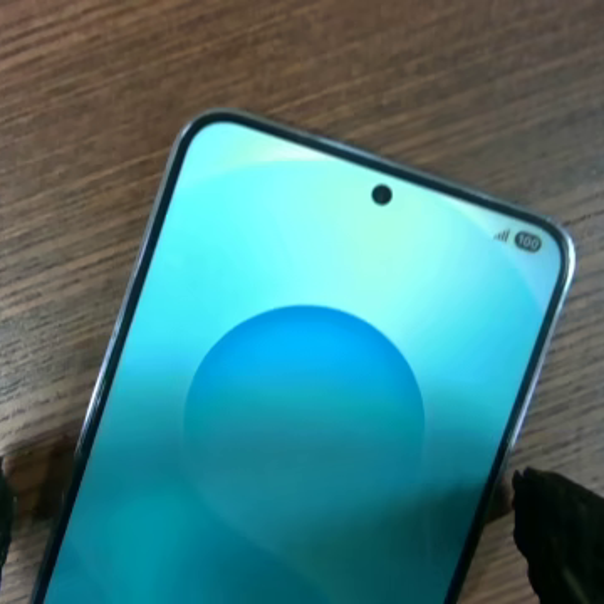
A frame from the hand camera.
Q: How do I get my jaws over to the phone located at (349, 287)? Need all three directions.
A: The move is 1.4cm right, 3.4cm up and 1.4cm forward.
